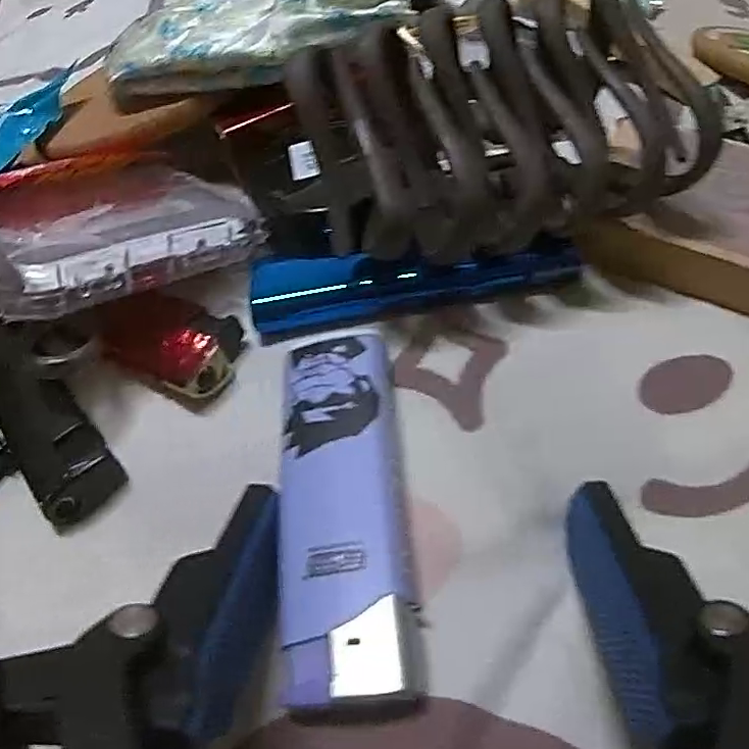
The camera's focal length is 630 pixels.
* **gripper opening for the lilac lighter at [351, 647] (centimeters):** 2.2
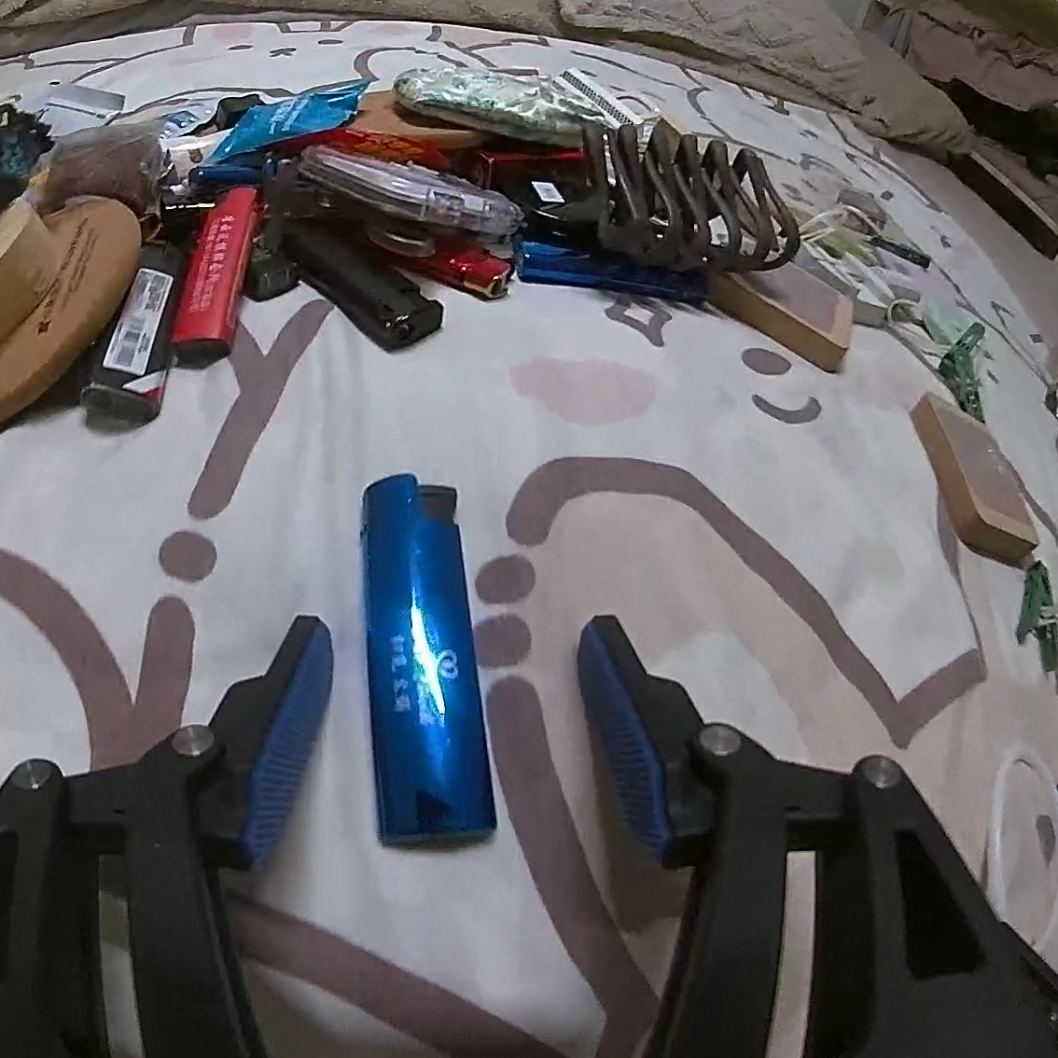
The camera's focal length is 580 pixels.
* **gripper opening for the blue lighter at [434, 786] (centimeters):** 2.1
